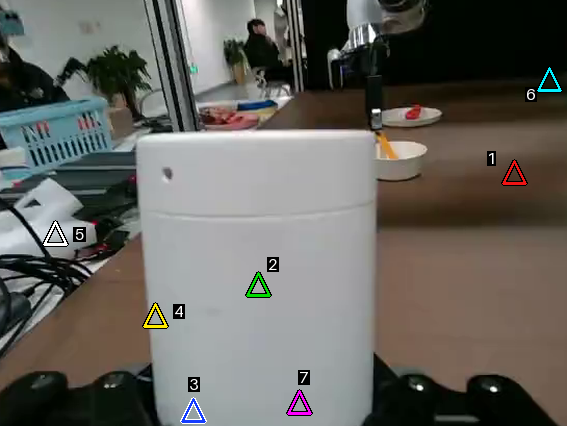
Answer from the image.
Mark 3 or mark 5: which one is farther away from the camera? Mark 5.
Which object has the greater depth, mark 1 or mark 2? Mark 1.
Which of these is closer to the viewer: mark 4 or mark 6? Mark 4.
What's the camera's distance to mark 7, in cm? 9.2 centimetres.
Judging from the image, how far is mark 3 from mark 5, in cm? 58.2 centimetres.
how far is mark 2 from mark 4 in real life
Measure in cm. 3.1 centimetres.
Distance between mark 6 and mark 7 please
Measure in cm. 180.2 centimetres.
